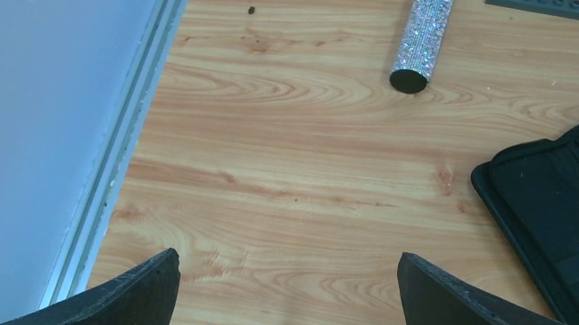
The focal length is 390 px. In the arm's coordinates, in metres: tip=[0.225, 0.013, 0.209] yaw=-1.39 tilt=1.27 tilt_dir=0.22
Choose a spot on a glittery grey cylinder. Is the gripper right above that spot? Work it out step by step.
Glittery grey cylinder: pixel (414, 60)
Spot straight below the gripper: (316, 320)
Gap right in the picture: about 0.103 m
Gap up in the picture: about 0.240 m
Picture right, in the arm's axes = (cos(yaw), sin(yaw)) = (cos(-1.39), sin(-1.39)) = (0.180, -0.984)
Picture up, in the arm's axes = (-sin(yaw), cos(yaw)) = (0.984, 0.180)
Move = gap right * picture right + gap up * picture up = 0.103 * (0.180, -0.984) + 0.240 * (0.984, 0.180) = (0.255, -0.058) m
New position = tip + move = (0.225, 0.013) + (0.255, -0.058) = (0.480, -0.045) m
Length of the move = sqrt(0.255^2 + (-0.058)^2) = 0.262 m
Lined up (within 0.02 m)? 0.262 >= 0.02, so no
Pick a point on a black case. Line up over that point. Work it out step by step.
Black case: pixel (569, 190)
Spot straight below the gripper: (316, 320)
Gap right in the picture: about 0.228 m
Gap up in the picture: about 0.108 m
Picture right, in the arm's axes = (cos(yaw), sin(yaw)) = (cos(-1.39), sin(-1.39)) = (0.180, -0.984)
Picture up, in the arm's axes = (-sin(yaw), cos(yaw)) = (0.984, 0.180)
Move = gap right * picture right + gap up * picture up = 0.228 * (0.180, -0.984) + 0.108 * (0.984, 0.180) = (0.147, -0.205) m
New position = tip + move = (0.225, 0.013) + (0.147, -0.205) = (0.372, -0.192) m
Length of the move = sqrt(0.147^2 + (-0.205)^2) = 0.252 m
Lined up already (within 0.02 m)? 0.252 >= 0.02, so no
